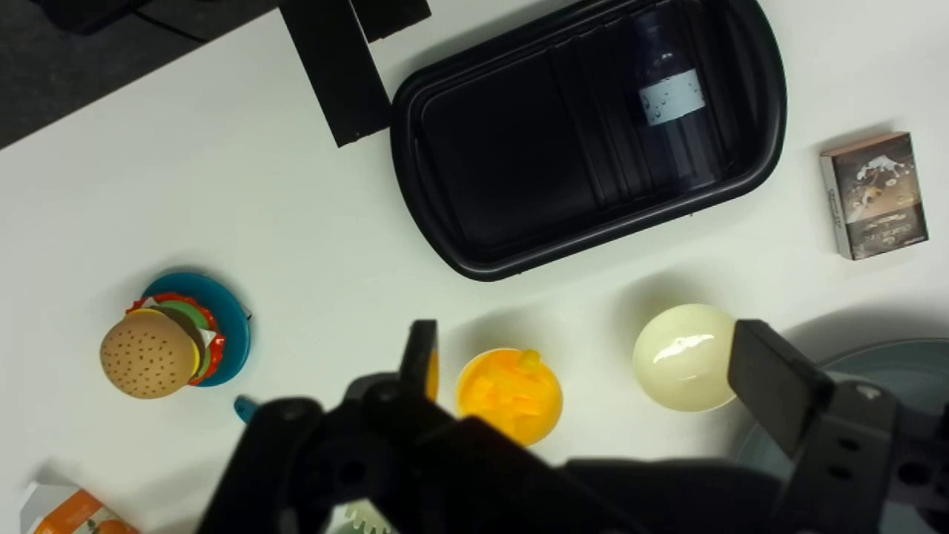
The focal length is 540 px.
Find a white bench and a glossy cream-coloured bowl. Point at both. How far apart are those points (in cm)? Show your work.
White bench: at (296, 222), depth ≈ 42.3 cm
Glossy cream-coloured bowl: at (685, 357), depth ≈ 39.9 cm
Gap across the image ≈ 31.0 cm
Depth gap = 42.3 - 39.9 = 2.4 cm
Total distance = sqrt(gap across the image^2 + depth gap^2) = sqrt(31.0^2 + 2.4^2) = 31.1 cm
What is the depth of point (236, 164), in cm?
41.6
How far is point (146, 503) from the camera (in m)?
0.51
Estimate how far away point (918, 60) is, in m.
0.35
